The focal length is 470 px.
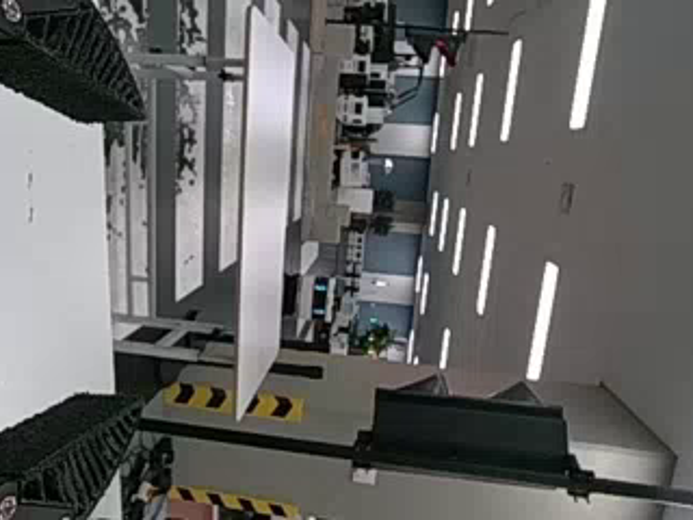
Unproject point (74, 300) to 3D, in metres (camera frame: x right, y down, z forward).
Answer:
(-0.342, 0.051, 0.570)

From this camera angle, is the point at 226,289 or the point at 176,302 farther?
the point at 226,289

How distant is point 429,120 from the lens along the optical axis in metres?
12.366

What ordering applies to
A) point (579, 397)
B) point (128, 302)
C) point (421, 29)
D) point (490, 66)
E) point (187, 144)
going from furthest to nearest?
point (490, 66) > point (421, 29) > point (579, 397) > point (187, 144) > point (128, 302)

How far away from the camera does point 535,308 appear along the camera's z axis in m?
4.556

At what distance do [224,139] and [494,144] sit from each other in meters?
4.632

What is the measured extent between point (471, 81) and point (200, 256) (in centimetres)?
722.6

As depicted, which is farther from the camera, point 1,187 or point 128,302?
point 128,302

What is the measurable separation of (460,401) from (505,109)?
17.853 ft

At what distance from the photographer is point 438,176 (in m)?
11.306

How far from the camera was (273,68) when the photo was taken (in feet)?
4.746

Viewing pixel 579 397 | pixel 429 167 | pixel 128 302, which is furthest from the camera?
pixel 429 167

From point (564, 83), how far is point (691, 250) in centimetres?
252.4

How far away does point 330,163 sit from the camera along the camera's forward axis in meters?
7.169

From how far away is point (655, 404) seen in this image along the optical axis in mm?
2635

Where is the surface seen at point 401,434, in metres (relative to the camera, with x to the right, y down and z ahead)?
(0.207, 0.662, 1.796)

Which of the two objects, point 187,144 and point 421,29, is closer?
point 187,144

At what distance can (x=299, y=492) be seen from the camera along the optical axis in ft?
8.635

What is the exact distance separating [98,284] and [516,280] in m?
5.080

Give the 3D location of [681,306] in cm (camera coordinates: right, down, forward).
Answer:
(171.9, 24.0, 250.7)

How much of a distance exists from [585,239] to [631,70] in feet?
3.940

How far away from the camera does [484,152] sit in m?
7.282

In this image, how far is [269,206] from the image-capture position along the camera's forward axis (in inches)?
61.97
